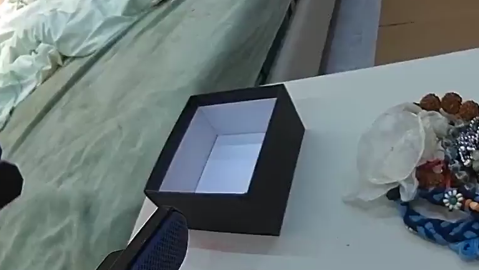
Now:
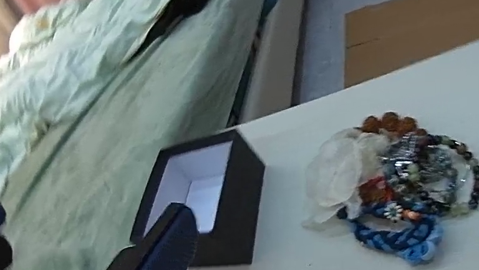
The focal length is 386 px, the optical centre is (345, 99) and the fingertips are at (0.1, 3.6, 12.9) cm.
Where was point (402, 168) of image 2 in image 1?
[465, 154]
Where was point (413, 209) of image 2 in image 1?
[476, 200]
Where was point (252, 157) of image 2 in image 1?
[295, 118]
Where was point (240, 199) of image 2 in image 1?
[277, 161]
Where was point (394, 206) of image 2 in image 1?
[455, 194]
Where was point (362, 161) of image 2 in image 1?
[424, 140]
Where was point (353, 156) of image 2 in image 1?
[416, 133]
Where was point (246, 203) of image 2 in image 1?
[282, 167]
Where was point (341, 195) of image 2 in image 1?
[396, 174]
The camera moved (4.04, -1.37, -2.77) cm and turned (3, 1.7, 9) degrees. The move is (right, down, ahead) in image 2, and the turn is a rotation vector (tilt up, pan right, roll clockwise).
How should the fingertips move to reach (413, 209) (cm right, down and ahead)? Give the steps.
Match in image 1: (476, 200)
Lens distortion: too large to triangulate
Depth ~ 26.4 cm
Right of the camera ~ 4.8 cm
Down from the camera ~ 7.8 cm
Offset = (right, down, depth) - fingertips = (4.8, 7.8, 26.4) - (0.1, 3.6, 12.9) = (4.7, 4.2, 13.5) cm
Between the fingers? no
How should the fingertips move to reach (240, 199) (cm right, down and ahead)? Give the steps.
Match in image 1: (277, 161)
Lens distortion: too large to triangulate
Depth ~ 32.6 cm
Right of the camera ~ -9.4 cm
Down from the camera ~ 8.8 cm
Offset = (right, down, depth) - fingertips = (-9.4, 8.8, 32.6) - (0.1, 3.6, 12.9) = (-9.5, 5.2, 19.7) cm
Between the fingers? no
